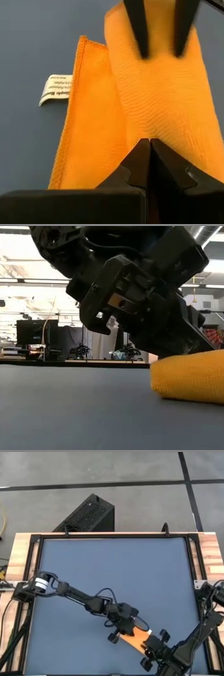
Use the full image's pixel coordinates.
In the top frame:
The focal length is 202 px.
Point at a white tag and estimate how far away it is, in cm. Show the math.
Pixel: (56, 89)
Edge pixels: (43, 88), (69, 93)
Size in the image = sqrt((69 - 43)^2 + (93 - 88)^2) = 26 px
Physical size: about 2.1 cm
Distance = focal length * physical size / size in the image = 202 * 2.1 / 26 = 16.3 cm
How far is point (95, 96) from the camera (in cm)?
15.1
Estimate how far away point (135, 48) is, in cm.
13.4
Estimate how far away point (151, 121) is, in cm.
11.6
